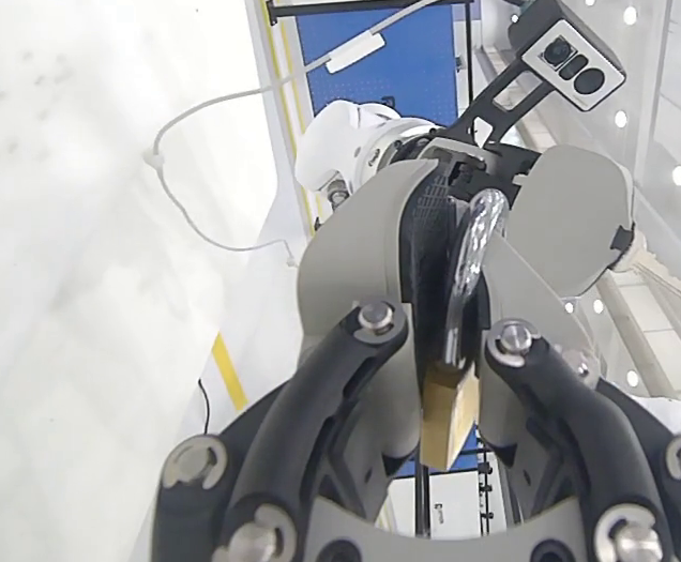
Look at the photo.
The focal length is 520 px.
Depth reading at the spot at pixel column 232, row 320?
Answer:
252.6 centimetres
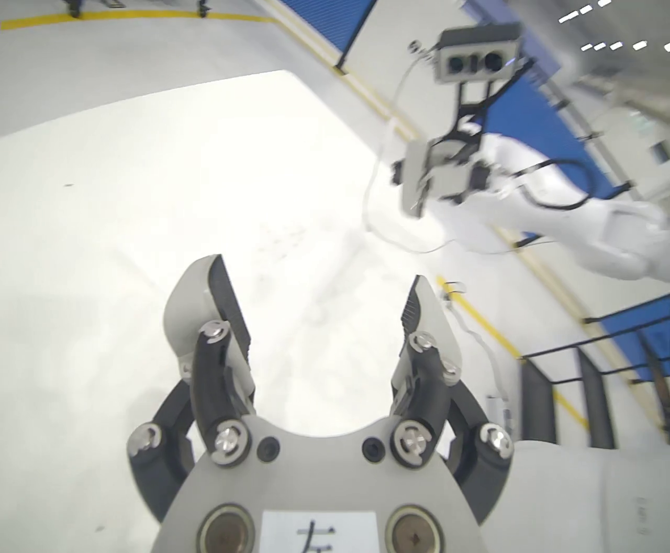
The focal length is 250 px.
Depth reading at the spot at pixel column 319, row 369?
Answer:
31.6 centimetres
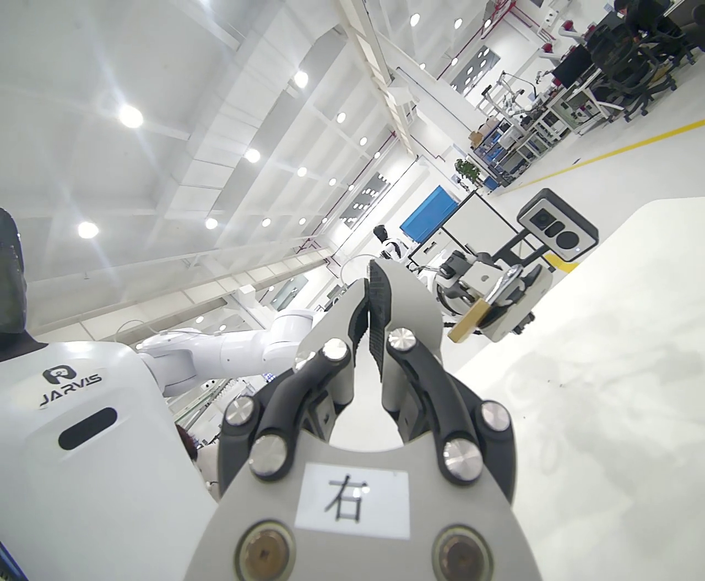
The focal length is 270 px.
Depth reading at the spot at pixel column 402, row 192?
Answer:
637.0 centimetres
